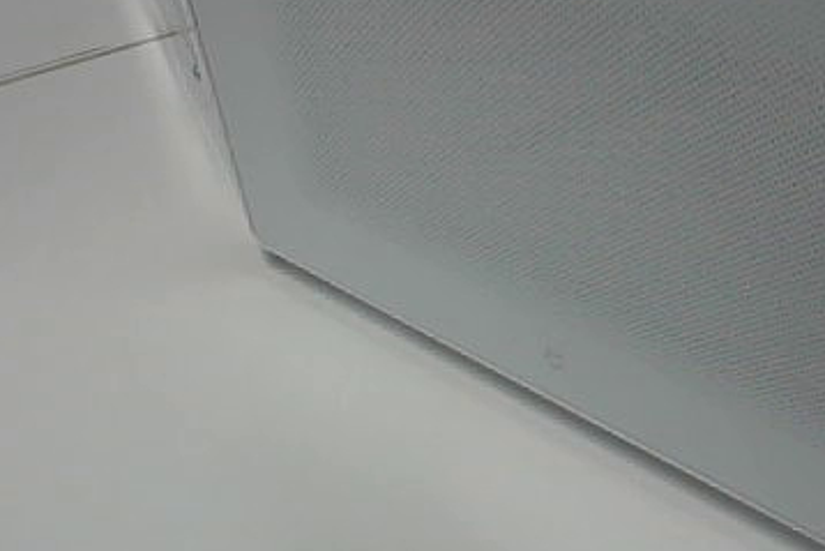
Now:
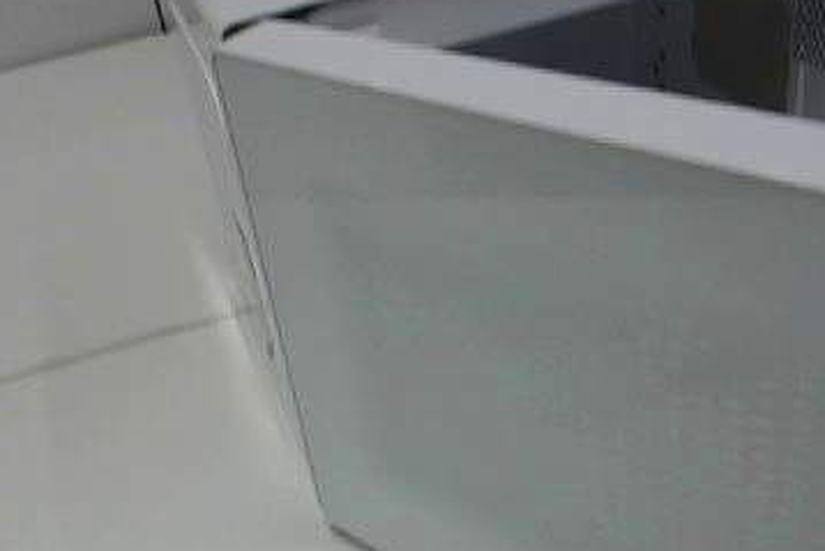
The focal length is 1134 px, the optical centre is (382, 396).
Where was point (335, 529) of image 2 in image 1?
[269, 255]
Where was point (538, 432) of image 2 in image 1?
[483, 130]
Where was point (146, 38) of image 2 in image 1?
out of view
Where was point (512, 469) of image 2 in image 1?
[456, 175]
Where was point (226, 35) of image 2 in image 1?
out of view
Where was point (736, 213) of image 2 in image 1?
out of view
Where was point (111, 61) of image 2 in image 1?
out of view
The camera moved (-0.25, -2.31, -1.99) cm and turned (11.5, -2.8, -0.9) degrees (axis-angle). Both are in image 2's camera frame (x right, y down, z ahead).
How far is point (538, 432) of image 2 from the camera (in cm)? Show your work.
Match in image 1: (483, 130)
Lens distortion: small
Without the rotation = (483, 130) rotated by (-11.5, 2.8, 0.9) degrees = (538, 364)
Disparity in y = 364 − 432 = -68 px
Pixels from centre = 364 − 396 = -32 px
Depth = (focal length × move down − pixels from centre × move ahead) / disparity = (1134 × (-2.31) − (-32) × (-1.99)) / (-68) = (-2619.54 − 63.68) / (-68) = -2683.22 / (-68) = 39.5 cm
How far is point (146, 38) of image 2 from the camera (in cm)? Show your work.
Match in image 1: out of view, so can't triangulate
Depth ≈ 119.2 cm
